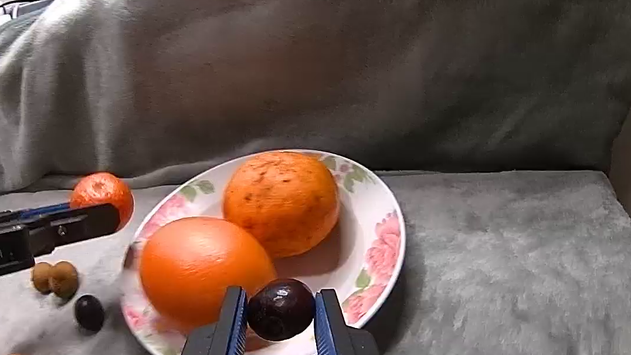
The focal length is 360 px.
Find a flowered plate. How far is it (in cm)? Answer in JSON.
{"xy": [360, 259], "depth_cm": 20.2}
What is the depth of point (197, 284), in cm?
15.6
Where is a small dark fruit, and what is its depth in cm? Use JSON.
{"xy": [281, 307], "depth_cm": 11.2}
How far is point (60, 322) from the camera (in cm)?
23.4
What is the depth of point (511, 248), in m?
0.191
